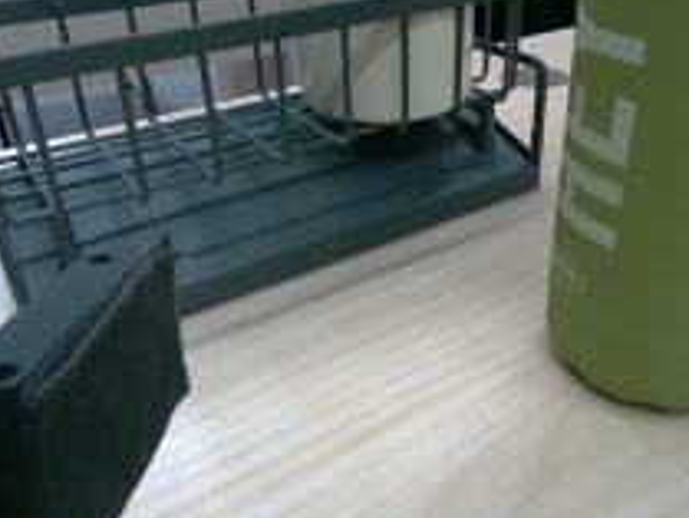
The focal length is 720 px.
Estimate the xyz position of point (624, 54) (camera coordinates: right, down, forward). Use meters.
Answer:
(0.067, -0.049, 0.163)

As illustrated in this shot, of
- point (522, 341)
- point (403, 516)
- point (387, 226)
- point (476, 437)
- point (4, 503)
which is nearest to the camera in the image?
point (4, 503)

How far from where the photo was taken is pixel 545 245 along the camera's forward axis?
300 millimetres

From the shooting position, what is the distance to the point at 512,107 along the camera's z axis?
0.448 metres

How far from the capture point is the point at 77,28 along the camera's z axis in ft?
4.843

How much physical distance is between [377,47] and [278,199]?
0.244 feet

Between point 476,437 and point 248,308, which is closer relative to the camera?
point 476,437

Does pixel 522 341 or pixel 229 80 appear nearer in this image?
pixel 522 341

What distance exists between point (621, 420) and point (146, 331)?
0.165 m

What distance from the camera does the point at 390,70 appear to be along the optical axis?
28.3cm

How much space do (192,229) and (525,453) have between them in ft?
0.501

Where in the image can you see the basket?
(196, 153)

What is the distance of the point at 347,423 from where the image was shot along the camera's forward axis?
0.720 ft

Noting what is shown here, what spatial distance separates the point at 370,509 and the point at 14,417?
140mm

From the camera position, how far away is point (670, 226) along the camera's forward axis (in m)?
0.176

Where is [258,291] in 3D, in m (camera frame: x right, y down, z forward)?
(-0.033, 0.012, 0.283)

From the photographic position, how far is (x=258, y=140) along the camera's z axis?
0.312 m

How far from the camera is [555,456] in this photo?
201 millimetres
